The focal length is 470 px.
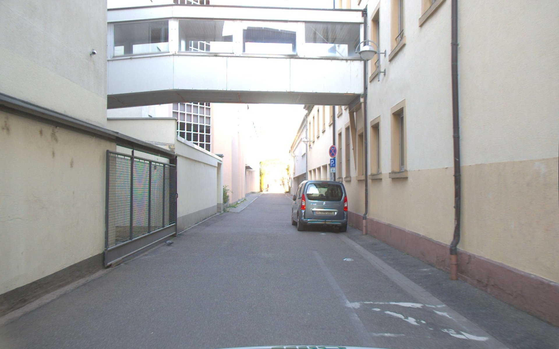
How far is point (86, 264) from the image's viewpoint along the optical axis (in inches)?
292

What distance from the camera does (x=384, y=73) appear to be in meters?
13.2

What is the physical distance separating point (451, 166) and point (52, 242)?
6.41 m

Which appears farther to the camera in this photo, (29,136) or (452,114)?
(452,114)

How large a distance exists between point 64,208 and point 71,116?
1302 mm

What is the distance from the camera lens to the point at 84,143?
7.41 m

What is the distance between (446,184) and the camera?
8492 millimetres

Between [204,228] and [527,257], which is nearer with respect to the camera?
[527,257]

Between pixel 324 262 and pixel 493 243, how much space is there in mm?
4075

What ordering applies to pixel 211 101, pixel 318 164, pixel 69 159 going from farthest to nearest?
1. pixel 318 164
2. pixel 211 101
3. pixel 69 159

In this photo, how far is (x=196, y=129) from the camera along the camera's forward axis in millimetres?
33861

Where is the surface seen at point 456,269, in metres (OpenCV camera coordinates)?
(2.76, 1.49, 7.55)

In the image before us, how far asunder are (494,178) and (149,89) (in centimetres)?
1165

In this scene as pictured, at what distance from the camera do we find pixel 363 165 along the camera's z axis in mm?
17325

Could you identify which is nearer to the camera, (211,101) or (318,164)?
(211,101)

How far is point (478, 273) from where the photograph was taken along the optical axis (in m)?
7.07

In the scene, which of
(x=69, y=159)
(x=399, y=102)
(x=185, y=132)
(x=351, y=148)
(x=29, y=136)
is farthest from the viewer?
(x=185, y=132)

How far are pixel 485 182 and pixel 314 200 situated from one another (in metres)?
9.83

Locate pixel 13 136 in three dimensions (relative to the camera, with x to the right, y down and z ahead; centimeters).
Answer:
(-306, -38, 532)

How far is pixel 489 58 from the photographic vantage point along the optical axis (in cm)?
673

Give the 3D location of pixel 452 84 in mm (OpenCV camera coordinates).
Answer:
(2895, -1430, 8068)

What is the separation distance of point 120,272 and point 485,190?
618 cm

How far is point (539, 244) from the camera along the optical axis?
5472 millimetres
